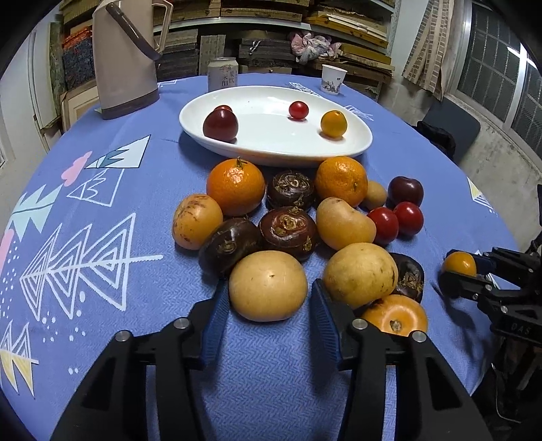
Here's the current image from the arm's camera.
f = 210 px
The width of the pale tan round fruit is forty-three millimetres.
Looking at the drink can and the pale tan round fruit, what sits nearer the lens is the pale tan round fruit.
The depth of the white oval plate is one hundred sixty-nine millimetres.
